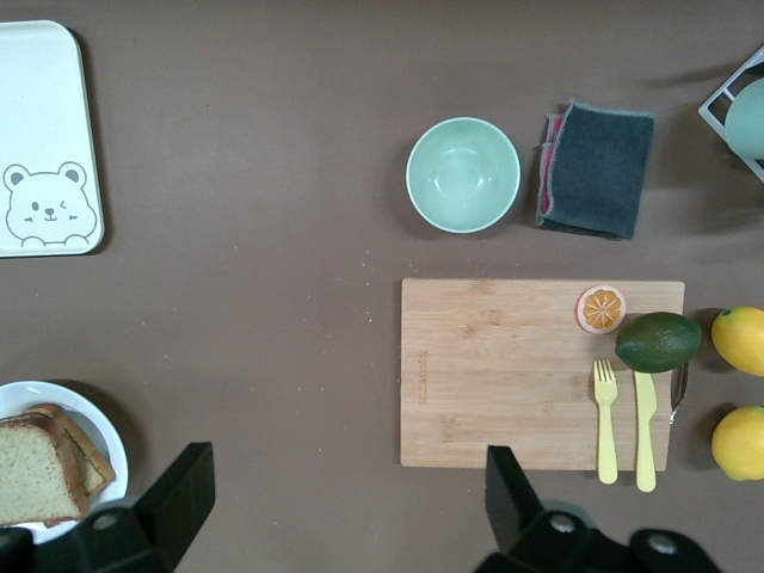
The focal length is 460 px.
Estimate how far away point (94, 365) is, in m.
0.60
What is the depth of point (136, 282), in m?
0.58
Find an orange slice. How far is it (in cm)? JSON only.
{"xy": [599, 308], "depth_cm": 53.8}
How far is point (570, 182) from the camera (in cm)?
51.4
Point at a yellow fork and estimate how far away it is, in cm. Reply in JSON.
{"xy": [608, 418], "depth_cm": 55.6}
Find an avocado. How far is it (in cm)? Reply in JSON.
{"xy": [657, 342], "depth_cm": 48.6}
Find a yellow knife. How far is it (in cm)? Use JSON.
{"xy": [645, 431], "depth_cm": 55.8}
